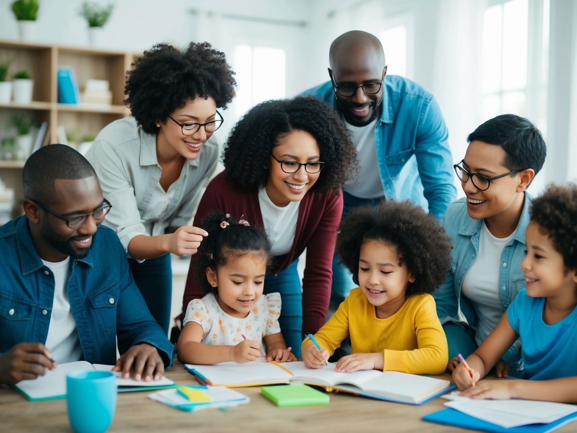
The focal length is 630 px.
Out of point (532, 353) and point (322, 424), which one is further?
point (532, 353)

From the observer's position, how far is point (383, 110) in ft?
8.01

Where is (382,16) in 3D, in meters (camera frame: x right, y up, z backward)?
(0.82, 1.75, -5.53)

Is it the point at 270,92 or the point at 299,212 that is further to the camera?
the point at 270,92

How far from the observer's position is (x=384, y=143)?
2505 mm

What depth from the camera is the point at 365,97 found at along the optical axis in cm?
228

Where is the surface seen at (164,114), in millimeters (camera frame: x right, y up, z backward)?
(-414, 340, -2106)

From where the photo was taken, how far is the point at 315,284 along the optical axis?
2209 mm

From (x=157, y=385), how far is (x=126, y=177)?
3.19ft

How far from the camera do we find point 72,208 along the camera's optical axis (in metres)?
1.53

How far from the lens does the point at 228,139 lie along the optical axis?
2.14 m

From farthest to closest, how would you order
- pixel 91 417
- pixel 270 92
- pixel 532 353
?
pixel 270 92 → pixel 532 353 → pixel 91 417

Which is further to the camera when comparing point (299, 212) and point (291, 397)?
point (299, 212)

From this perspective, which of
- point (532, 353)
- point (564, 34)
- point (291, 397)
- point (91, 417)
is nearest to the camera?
point (91, 417)

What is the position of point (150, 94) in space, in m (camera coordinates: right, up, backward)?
(-0.46, 0.41, -2.13)

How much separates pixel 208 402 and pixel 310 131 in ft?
3.29

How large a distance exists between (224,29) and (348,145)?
15.0 ft

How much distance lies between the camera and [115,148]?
216 centimetres

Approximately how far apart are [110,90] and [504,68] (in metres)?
3.24

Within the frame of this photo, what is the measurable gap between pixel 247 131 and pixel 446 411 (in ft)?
3.64

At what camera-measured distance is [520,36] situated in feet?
13.4

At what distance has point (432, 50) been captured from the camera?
496 centimetres

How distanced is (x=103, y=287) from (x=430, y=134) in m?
1.44
